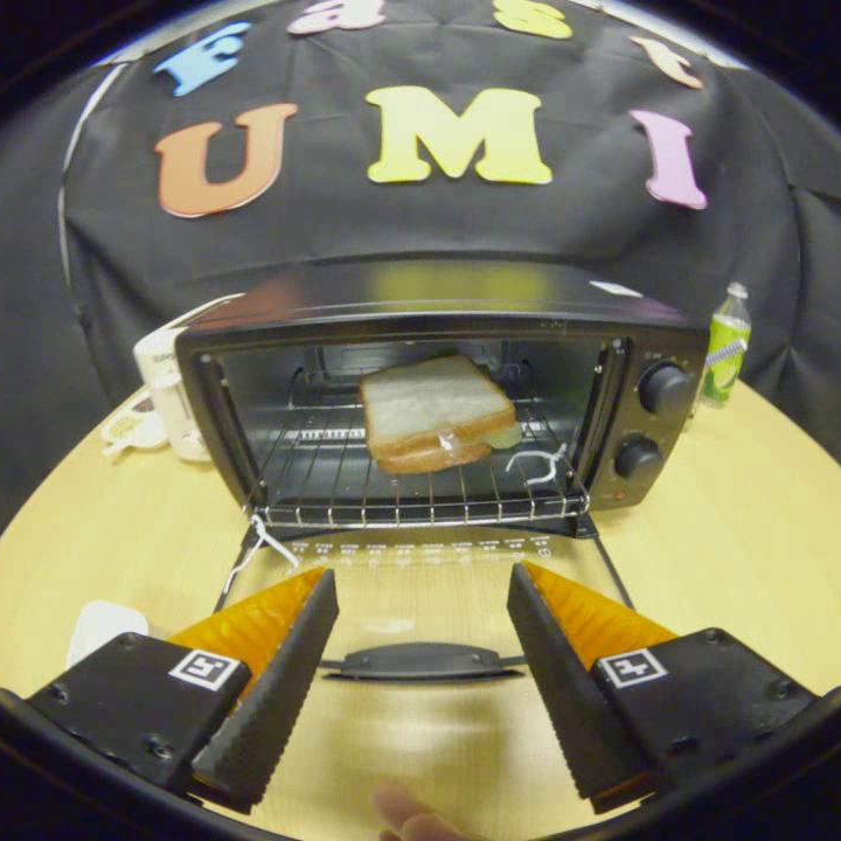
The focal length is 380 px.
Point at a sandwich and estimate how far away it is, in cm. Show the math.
Position in the image: (435, 412)
Endpoints: (366, 429), (508, 398)
Span in the image = √((508 - 366)² + (429 - 398)²) = 145 px
Real span ≈ 10.6 cm
Depth = focal length × real span / span in the image = 380 × 10.6 / 145 = 27.8 cm
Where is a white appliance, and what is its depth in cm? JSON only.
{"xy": [165, 391], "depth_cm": 30.5}
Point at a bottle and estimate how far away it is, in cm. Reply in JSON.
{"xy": [723, 333], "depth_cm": 38.1}
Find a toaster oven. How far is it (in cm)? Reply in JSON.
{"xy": [439, 306], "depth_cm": 19.2}
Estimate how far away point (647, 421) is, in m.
0.224
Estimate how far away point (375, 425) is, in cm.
26.5
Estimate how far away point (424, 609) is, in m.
0.234
